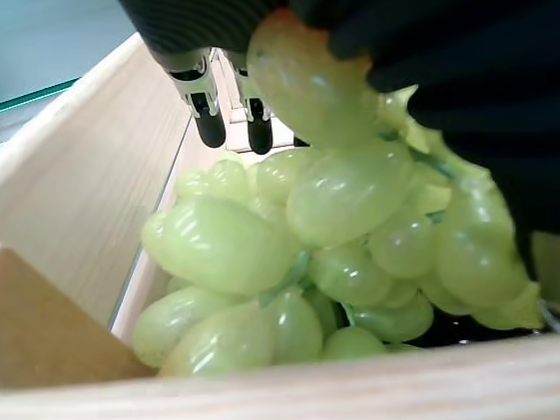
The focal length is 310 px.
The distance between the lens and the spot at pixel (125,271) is 14 centimetres.
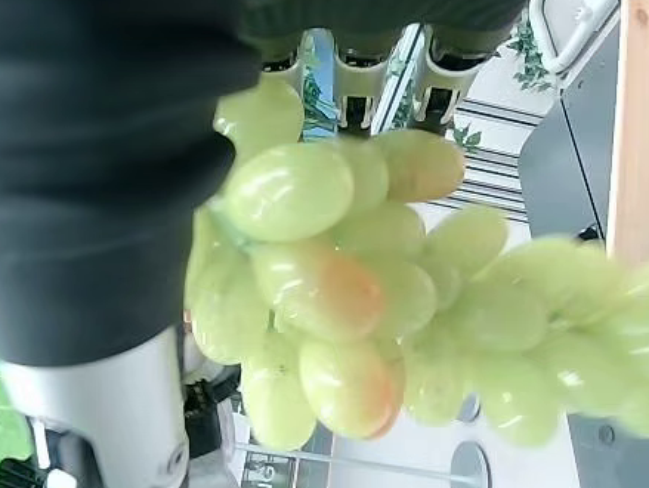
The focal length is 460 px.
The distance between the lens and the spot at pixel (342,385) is 11 centimetres.
